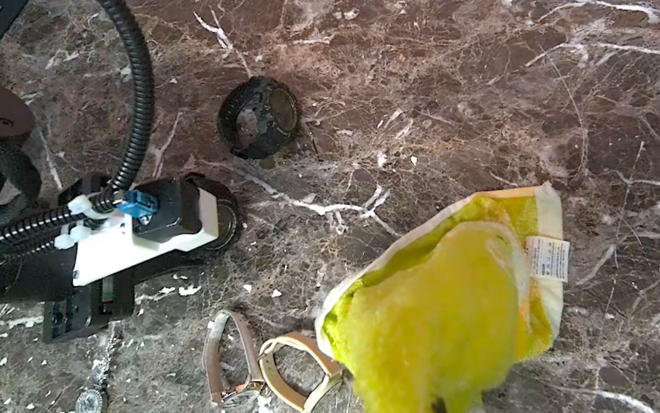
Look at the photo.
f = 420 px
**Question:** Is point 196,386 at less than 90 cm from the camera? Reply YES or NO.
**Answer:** YES

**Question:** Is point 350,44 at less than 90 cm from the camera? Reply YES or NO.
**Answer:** YES

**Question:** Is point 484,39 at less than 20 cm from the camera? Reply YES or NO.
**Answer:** NO

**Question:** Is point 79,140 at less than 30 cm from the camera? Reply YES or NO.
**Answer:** NO

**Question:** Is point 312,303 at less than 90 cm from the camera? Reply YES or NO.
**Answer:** YES

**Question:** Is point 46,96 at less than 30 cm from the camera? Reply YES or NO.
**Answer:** NO

